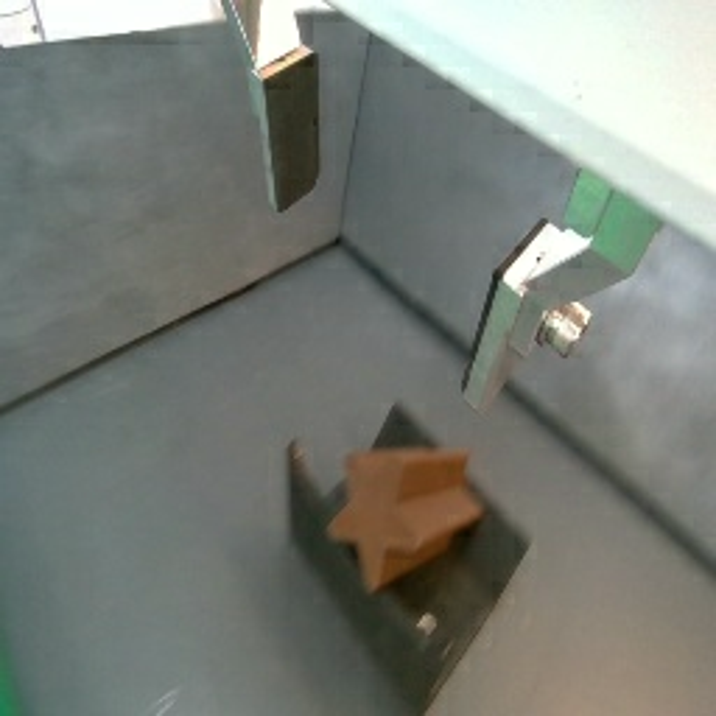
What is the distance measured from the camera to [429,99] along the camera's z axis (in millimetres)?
499

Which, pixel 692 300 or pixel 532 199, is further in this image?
pixel 532 199

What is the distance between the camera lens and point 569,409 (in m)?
0.376

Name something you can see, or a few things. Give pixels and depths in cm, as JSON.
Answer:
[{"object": "fixture", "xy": [373, 619], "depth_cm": 24.2}]

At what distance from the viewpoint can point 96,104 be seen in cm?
39.1

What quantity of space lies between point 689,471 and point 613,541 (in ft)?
0.236

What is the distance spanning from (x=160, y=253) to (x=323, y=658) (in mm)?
308

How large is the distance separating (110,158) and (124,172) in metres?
0.014

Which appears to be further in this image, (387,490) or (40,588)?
(40,588)

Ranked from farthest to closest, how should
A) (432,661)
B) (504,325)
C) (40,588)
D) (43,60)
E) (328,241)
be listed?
(328,241), (43,60), (40,588), (432,661), (504,325)

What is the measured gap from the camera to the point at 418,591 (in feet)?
0.933

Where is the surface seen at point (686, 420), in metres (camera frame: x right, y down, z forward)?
(0.261, 0.035, 0.336)

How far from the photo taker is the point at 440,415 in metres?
0.387

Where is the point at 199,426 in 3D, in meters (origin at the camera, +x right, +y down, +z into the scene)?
(-0.122, 0.040, 0.357)

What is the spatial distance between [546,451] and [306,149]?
0.308 metres

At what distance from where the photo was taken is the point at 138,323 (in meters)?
0.401

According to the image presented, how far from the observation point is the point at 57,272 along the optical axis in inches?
14.50

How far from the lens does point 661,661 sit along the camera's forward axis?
10.91 inches
